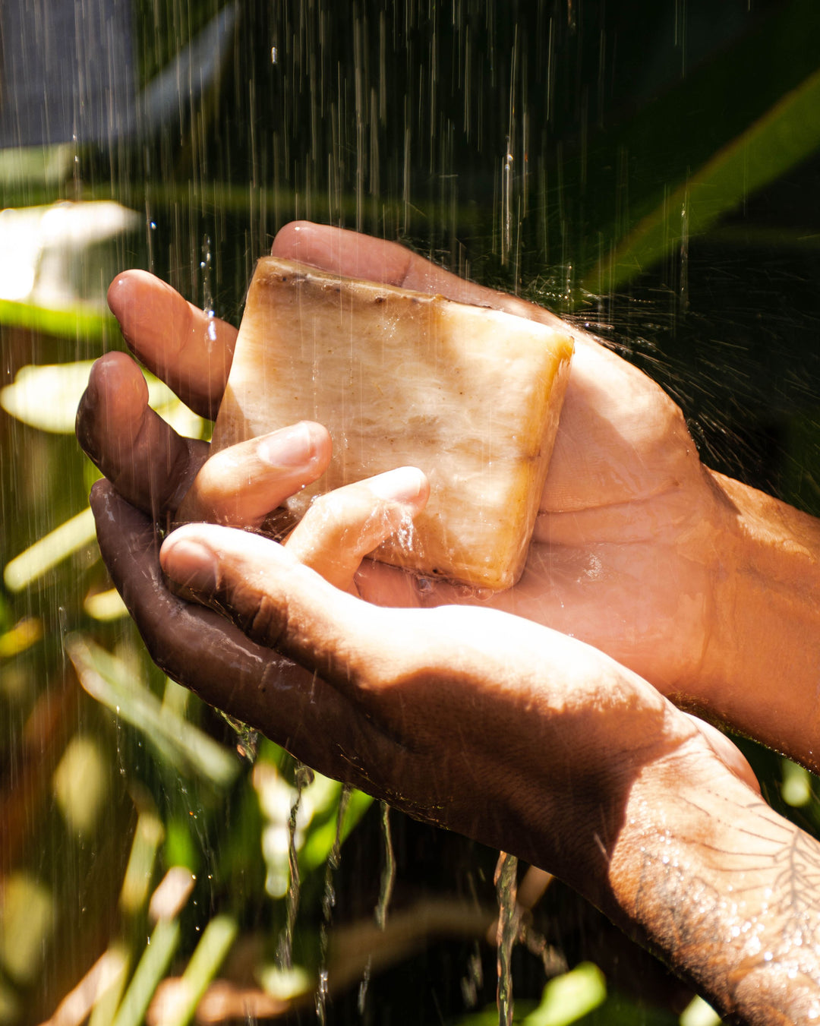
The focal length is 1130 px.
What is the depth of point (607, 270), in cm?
34.7
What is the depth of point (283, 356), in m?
0.269
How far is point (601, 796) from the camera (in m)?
0.228
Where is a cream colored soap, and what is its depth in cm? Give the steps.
Position in the image: (408, 405)
Opposite edges: (247, 301), (540, 494)
Apparent size = √((540 − 247)² + (494 − 301)²) = 351 px
True size ≈ 8.3 cm
Distance from the camera = focal length × true size / apparent size = 1130 × 8.3 / 351 = 26.7 cm
